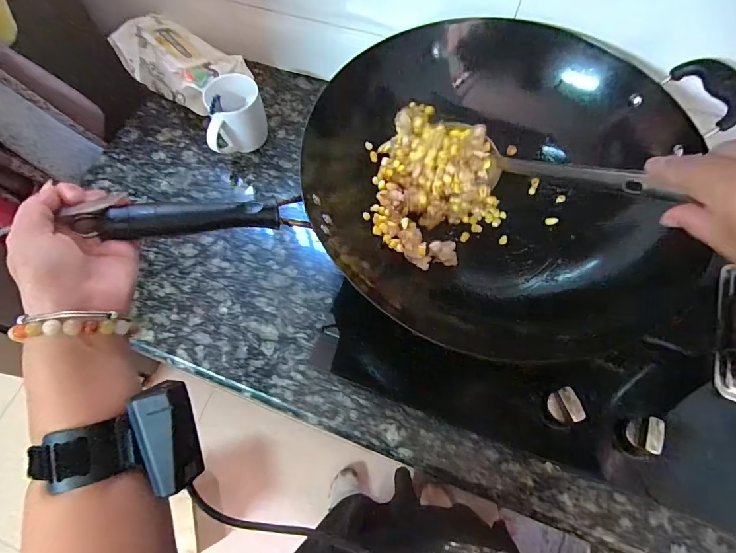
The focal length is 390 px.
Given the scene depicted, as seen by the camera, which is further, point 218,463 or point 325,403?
point 218,463

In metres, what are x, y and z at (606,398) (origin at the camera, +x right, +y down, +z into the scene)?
(0.295, 0.151, 0.494)

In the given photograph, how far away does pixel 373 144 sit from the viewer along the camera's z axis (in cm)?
50.7

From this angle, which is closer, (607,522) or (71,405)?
(71,405)

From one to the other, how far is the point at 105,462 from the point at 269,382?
264mm

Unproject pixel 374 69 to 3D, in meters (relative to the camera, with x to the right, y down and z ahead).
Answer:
(0.008, -0.249, 0.476)

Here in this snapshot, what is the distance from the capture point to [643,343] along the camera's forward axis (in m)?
0.503

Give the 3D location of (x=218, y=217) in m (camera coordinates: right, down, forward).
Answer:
(-0.134, -0.052, 0.350)

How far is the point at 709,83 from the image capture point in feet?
1.412

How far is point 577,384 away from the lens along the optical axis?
500 millimetres

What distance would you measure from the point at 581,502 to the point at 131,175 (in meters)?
0.799

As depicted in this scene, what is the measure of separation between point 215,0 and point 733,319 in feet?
3.243

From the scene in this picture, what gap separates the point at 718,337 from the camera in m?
0.514

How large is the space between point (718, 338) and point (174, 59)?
0.899 meters

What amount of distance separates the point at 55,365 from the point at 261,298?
314 millimetres

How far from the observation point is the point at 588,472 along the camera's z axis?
18.42 inches

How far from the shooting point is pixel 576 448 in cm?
47.9

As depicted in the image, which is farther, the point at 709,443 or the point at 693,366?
the point at 709,443

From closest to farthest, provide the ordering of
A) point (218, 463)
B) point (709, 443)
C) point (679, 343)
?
point (679, 343) → point (709, 443) → point (218, 463)

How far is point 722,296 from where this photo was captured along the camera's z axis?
0.517 meters

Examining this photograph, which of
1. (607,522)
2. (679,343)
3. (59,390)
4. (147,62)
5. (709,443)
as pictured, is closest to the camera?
(59,390)

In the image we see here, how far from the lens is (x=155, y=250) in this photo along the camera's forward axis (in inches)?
23.26

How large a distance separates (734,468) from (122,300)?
777mm
